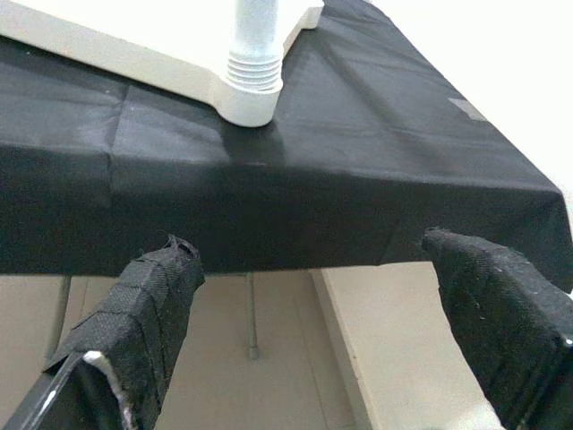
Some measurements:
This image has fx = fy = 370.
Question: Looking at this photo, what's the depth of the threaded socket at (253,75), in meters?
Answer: Around 0.237 m

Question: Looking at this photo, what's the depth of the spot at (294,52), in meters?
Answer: Around 0.418 m

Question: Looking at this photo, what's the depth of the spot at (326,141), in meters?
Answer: Around 0.288 m

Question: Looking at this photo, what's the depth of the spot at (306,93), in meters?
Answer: Around 0.344 m

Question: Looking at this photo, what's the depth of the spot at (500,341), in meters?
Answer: Around 0.072 m

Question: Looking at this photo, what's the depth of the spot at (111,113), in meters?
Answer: Around 0.236 m

